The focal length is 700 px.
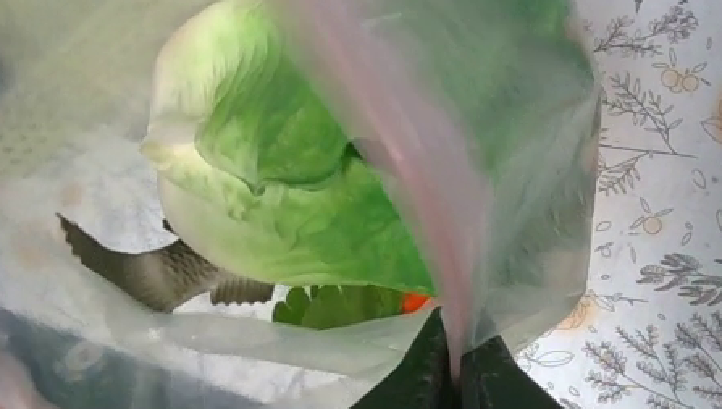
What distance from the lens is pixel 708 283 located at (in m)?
0.339

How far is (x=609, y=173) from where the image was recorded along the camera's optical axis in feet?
1.188

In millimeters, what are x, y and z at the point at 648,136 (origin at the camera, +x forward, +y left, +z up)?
(353, -151, 36)

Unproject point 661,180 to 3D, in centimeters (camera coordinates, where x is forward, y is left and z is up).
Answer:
(35.0, -15.8, 1.3)

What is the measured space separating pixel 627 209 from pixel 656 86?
2.60 inches

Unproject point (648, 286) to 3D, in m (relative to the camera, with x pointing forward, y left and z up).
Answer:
(0.353, -0.153, -0.044)

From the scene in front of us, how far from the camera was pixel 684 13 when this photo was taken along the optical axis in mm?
344

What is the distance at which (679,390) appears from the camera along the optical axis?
34.7cm

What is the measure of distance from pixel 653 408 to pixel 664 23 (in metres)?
0.204

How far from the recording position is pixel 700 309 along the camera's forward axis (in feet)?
1.121

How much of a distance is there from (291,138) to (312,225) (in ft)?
0.054

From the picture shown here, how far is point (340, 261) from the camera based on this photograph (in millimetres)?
128

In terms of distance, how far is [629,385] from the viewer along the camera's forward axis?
358 millimetres

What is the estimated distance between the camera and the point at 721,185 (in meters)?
0.336

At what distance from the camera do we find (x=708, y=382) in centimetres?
34.0
